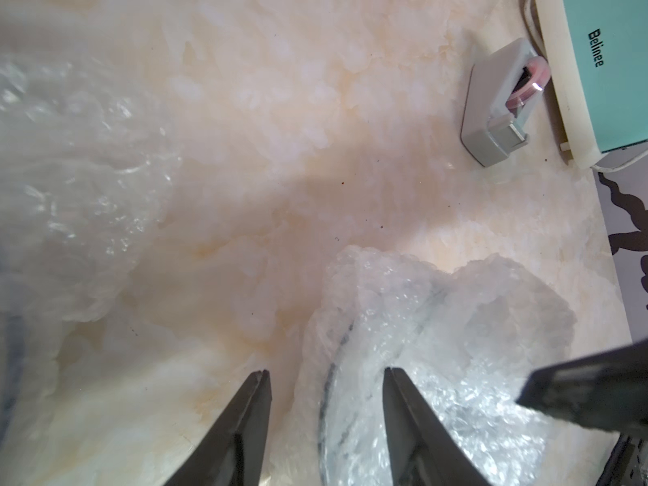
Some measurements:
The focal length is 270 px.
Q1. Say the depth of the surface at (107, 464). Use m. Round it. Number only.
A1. 0.12

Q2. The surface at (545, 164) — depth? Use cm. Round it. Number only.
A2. 38

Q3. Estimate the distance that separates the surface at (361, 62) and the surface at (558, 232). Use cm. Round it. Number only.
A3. 35

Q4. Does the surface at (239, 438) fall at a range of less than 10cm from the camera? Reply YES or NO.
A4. YES.

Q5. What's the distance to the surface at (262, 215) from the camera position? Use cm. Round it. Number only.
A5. 16

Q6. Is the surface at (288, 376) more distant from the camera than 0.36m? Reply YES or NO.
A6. NO.

